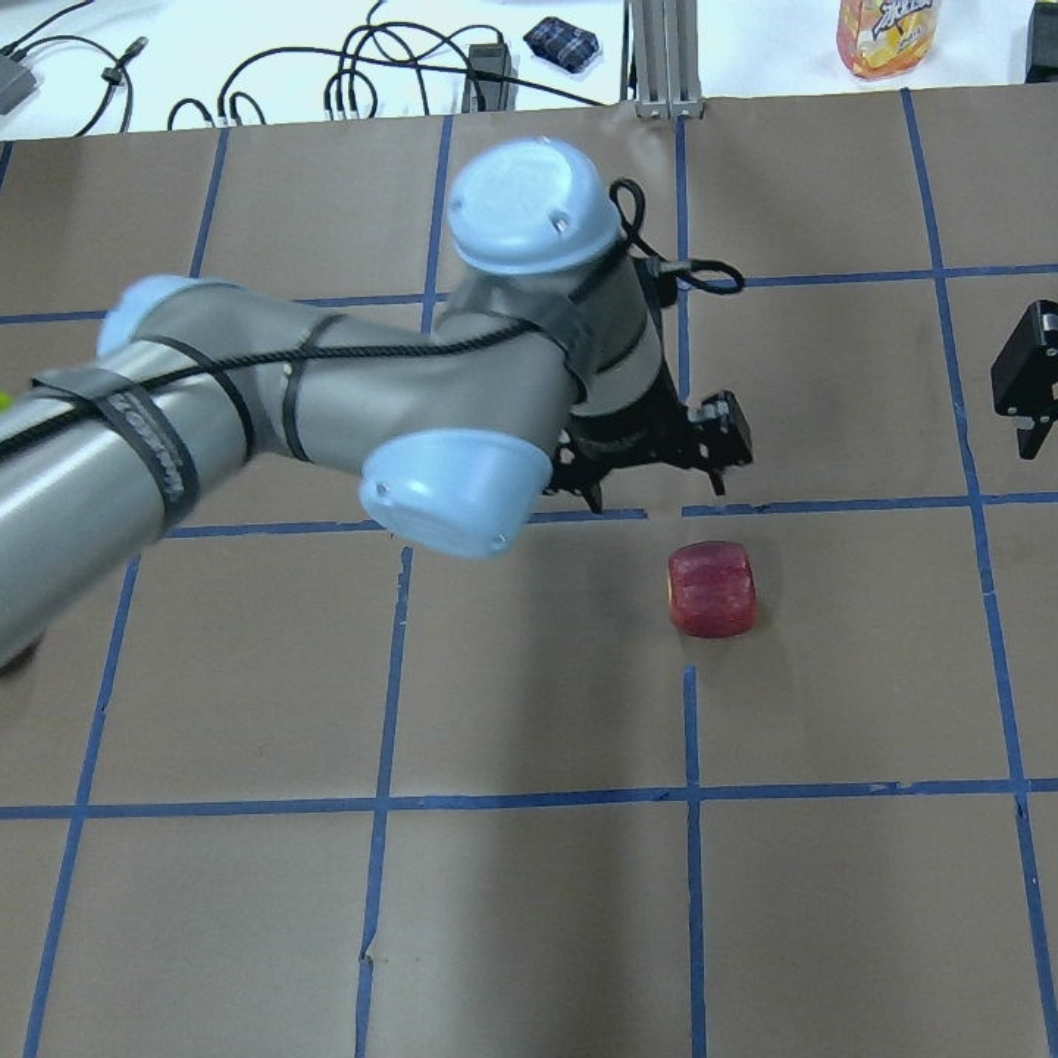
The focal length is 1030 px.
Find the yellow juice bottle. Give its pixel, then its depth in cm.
(876, 38), 113.9 cm
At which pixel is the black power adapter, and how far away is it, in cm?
(1049, 27), 118.2 cm
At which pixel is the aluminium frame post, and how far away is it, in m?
(663, 34), 0.972 m
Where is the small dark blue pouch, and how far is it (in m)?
(570, 47), 1.204 m
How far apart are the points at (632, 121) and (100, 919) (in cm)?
86.5
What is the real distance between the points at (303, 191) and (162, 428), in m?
0.728
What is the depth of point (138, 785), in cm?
81.1
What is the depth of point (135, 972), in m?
0.753
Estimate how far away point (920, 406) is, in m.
0.911
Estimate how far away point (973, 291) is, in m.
0.956
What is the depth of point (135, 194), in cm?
107.3
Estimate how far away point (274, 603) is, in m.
0.870
